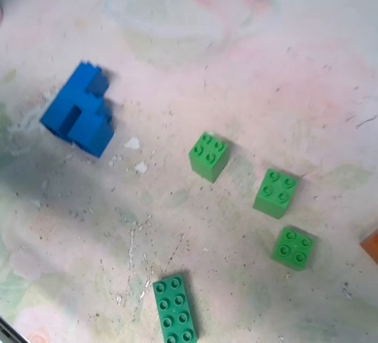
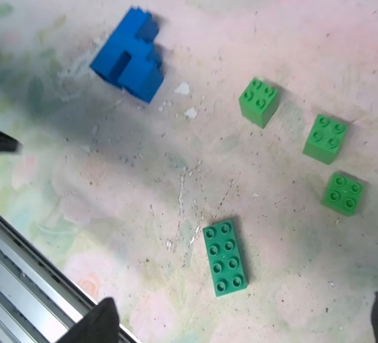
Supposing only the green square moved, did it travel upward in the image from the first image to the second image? Yes
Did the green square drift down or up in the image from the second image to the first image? Down
